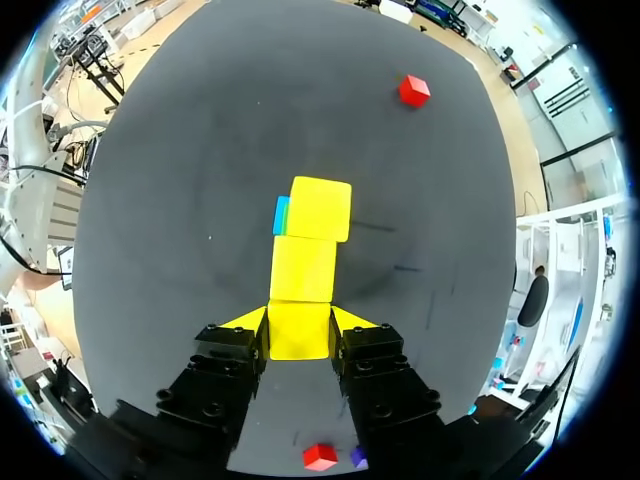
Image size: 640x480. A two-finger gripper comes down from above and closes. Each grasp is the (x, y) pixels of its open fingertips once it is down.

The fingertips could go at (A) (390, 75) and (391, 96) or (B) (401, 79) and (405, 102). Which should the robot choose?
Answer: B

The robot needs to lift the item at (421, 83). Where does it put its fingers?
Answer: [[391, 83], [429, 104]]

